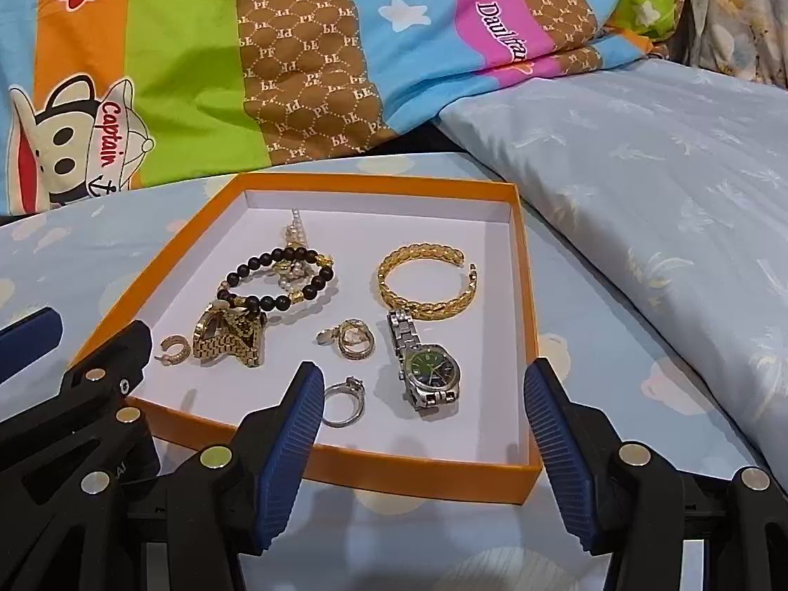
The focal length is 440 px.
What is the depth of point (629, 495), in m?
0.067
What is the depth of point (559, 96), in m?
0.455
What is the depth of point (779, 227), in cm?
25.2
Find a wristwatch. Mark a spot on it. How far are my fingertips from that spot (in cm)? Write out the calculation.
Where the fingertips would meet: pixel (428, 385), depth ≈ 12.9 cm
Wristwatch: pixel (430, 373), depth ≈ 18.4 cm
Forward = object depth - fingertip depth = 18.4 - 12.9 = 5.5 cm
Right of the fingertips ≈ 0.2 cm
Down from the fingertips ≈ 1.0 cm
Distance = sqrt(forward^2 + right^2 + down^2) = sqrt(5.5^2 + 0.2^2 + 1.0^2) = 5.6 cm
